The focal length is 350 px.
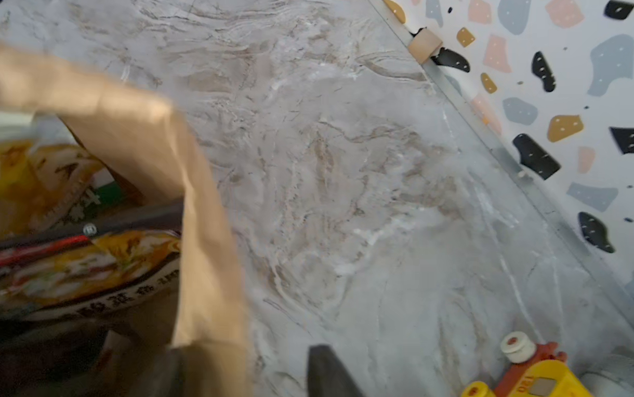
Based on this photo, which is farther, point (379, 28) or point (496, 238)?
point (379, 28)

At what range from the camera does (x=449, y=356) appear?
15.40 inches

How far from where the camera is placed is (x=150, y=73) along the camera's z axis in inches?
14.96

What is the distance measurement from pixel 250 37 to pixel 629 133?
1.329ft

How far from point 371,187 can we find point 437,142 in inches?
4.19

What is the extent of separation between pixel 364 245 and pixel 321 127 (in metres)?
0.136

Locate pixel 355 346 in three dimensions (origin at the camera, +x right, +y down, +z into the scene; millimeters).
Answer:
(32, 132, 367)

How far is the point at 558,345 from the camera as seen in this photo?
42.7cm

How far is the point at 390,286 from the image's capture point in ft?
1.292

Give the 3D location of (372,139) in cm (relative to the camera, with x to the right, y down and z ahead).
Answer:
(6.2, -6.7, 43.7)

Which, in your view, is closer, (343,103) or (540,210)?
(343,103)

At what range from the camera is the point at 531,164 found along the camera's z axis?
49.7 centimetres

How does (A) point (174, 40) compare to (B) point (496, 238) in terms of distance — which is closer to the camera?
(A) point (174, 40)

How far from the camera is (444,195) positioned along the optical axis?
1.448 ft

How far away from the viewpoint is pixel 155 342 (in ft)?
0.640

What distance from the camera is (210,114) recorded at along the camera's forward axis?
387mm

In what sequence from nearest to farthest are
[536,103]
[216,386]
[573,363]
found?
1. [216,386]
2. [573,363]
3. [536,103]

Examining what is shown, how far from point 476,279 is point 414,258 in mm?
67

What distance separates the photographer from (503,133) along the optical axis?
0.502 meters

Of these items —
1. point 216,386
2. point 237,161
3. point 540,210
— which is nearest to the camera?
point 216,386

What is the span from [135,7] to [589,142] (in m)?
0.544

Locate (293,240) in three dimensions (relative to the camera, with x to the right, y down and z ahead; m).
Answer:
(-0.028, 0.040, 0.378)

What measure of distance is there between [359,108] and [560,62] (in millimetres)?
202
